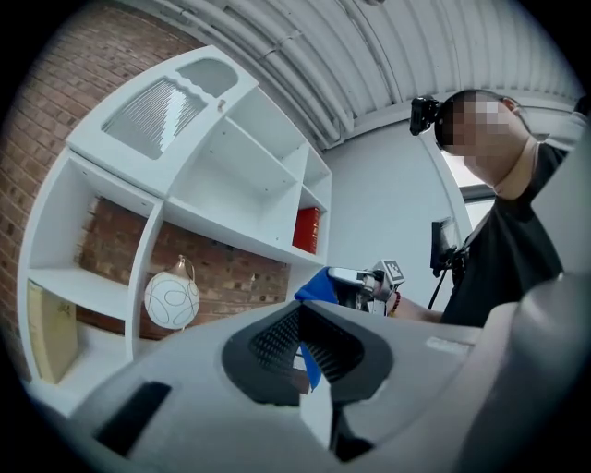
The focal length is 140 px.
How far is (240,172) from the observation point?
584 mm

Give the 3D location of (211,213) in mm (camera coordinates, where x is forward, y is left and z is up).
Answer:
(524, 361, 86)

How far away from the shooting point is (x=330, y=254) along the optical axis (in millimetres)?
1090

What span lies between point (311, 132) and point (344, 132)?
0.345 m

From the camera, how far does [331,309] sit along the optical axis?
3.54 inches

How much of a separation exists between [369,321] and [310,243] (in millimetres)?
641

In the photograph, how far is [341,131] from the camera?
1214 mm

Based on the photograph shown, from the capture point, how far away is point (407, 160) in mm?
912

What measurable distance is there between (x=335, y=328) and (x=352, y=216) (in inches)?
43.69

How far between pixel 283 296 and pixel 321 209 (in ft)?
1.982

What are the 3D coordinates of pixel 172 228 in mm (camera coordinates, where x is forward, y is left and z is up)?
(439, 497, 23)

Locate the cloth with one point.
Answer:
(319, 287)

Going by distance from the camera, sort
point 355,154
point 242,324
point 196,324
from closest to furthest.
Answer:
point 242,324, point 196,324, point 355,154

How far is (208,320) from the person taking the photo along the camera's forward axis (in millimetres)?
501

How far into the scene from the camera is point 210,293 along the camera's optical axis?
20.95 inches

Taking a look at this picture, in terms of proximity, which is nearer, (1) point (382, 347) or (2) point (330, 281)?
(1) point (382, 347)

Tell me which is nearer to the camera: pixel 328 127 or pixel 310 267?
pixel 310 267

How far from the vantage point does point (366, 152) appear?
3.958 feet
